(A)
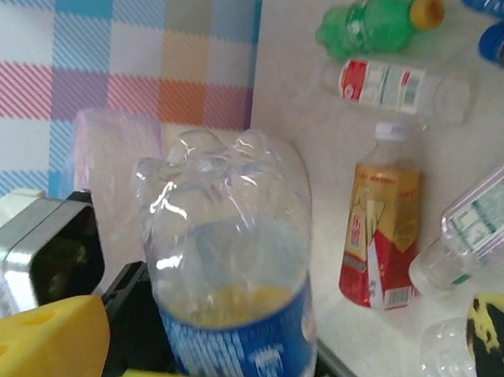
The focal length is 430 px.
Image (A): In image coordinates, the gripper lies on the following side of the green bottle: left.
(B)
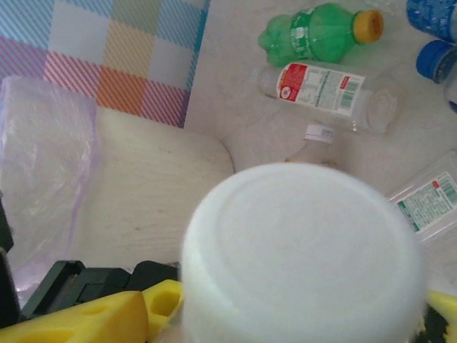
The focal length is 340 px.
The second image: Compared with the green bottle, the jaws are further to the left in the image.
